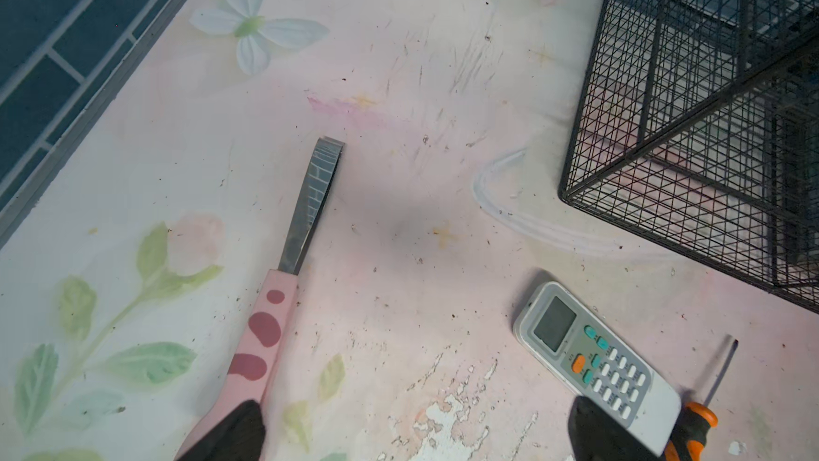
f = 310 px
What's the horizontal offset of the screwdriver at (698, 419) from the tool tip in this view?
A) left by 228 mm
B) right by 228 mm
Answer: B
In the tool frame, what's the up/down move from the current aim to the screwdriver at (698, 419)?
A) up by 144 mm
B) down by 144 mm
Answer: B
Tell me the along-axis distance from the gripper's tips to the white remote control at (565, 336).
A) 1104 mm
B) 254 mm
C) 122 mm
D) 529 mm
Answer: C
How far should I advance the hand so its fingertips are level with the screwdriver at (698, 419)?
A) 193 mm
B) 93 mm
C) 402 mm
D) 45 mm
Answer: B
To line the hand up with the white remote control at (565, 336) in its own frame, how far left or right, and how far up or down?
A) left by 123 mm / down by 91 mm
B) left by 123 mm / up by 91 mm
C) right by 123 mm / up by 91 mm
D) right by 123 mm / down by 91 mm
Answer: D
